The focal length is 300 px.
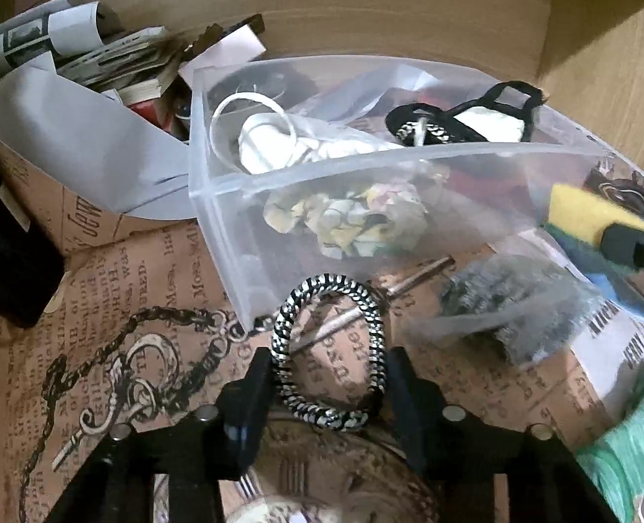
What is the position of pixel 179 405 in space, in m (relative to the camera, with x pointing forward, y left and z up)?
(0.109, 0.062, -0.061)

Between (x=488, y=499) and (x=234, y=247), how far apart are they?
0.319 feet

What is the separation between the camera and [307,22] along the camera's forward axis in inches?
9.95

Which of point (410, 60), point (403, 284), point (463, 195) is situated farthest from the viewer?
point (410, 60)

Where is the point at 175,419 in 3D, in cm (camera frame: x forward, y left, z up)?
(10.4, 6.2, -6.5)

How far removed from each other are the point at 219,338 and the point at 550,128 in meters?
0.519

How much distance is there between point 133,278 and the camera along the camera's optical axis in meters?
0.154

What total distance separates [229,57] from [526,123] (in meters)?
0.248

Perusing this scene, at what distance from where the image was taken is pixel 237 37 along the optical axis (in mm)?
197

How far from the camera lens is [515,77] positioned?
33.8cm

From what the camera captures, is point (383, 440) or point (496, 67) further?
point (496, 67)

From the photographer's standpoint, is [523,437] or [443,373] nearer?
[523,437]

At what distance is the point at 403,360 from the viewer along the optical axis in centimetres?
10.2

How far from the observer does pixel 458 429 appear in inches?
2.57

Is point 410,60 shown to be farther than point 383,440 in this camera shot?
Yes

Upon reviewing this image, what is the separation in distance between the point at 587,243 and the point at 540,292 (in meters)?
0.061

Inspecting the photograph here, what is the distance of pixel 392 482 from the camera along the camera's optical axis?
0.283 ft

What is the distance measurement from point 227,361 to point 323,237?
0.069m

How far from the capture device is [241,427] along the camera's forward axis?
72 millimetres

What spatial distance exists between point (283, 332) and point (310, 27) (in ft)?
1.041

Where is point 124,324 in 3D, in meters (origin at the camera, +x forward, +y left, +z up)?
(0.134, 0.106, -0.032)

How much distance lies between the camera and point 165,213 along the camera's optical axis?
0.175 metres

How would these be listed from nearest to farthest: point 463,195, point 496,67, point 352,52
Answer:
1. point 463,195
2. point 352,52
3. point 496,67
